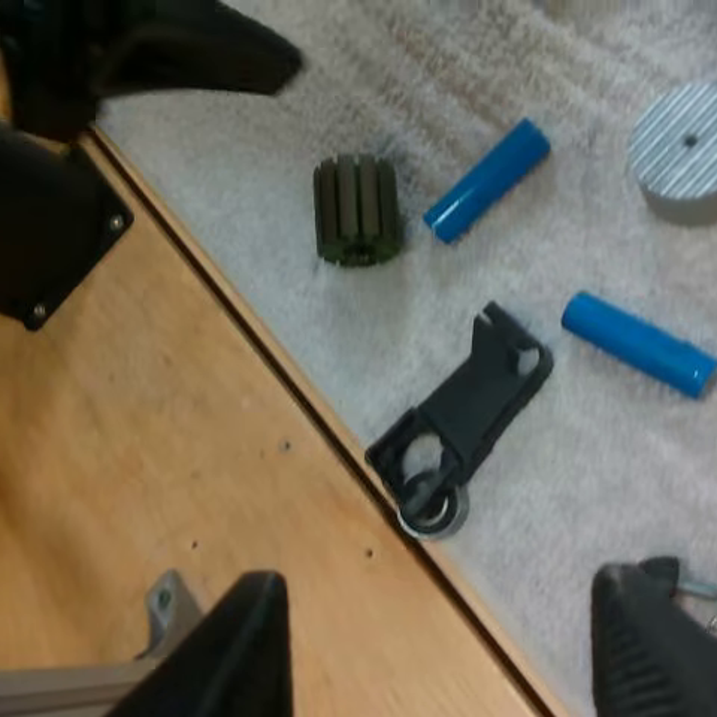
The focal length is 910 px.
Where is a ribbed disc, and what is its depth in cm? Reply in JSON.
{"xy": [696, 157], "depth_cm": 36.0}
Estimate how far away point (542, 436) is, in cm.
39.0
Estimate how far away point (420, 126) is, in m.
0.45
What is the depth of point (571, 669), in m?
0.36
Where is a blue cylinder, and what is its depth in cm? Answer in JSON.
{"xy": [637, 342], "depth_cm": 36.7}
